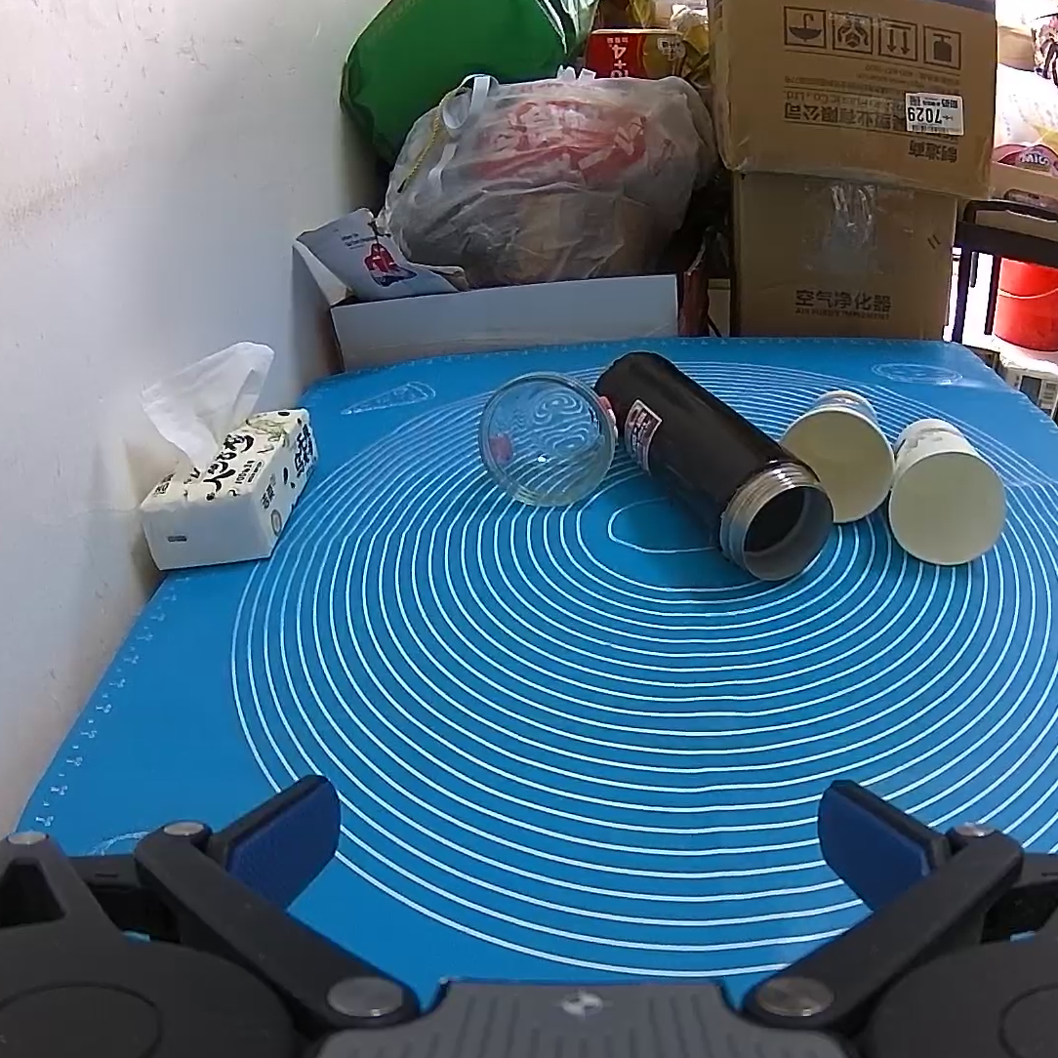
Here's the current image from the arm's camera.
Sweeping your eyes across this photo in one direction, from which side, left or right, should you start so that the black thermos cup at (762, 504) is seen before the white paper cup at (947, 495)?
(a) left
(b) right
(a)

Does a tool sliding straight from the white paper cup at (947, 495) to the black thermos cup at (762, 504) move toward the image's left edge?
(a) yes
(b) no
(a)

